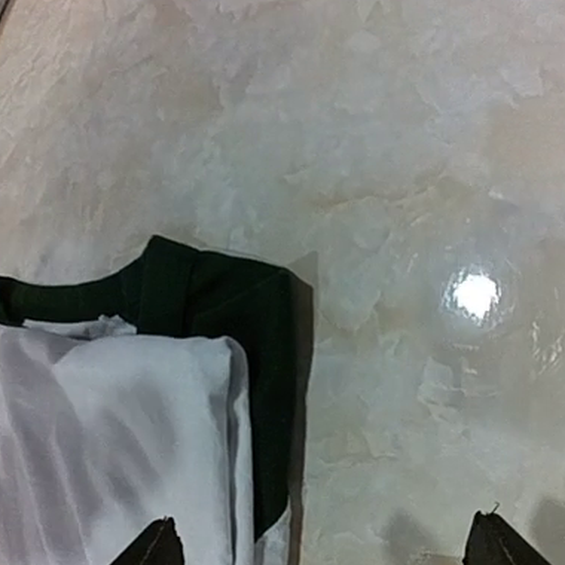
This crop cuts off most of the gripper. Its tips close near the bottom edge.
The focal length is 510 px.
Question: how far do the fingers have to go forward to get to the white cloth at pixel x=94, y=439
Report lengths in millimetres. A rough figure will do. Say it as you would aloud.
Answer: One hundred seven millimetres

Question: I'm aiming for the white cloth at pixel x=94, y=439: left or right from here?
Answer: Left

